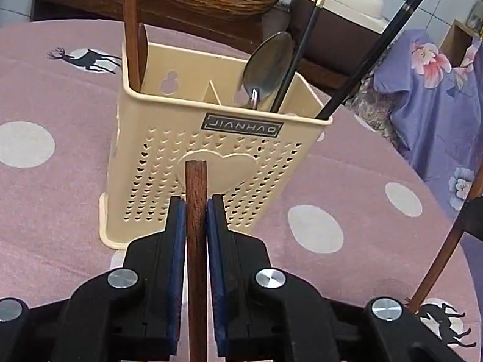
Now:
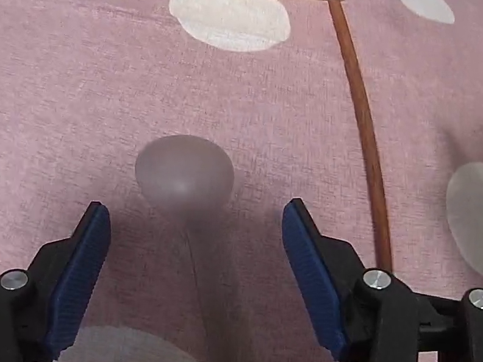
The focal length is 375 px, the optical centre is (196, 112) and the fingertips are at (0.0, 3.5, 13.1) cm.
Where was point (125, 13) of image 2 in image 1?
[79, 273]
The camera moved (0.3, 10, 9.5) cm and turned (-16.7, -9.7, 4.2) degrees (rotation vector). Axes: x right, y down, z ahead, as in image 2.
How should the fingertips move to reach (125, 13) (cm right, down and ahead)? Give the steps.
Match in image 1: (79, 273)
Lens distortion: too large to triangulate
Estimated depth ≈ 19.8 cm
Right of the camera ≈ -3.9 cm
Down from the camera ≈ -5.4 cm
Offset = (right, down, depth) − fingertips = (-3.9, -5.4, 19.8) − (0.0, 3.5, 13.1) = (-3.9, -8.9, 6.7) cm
Between the fingers? no
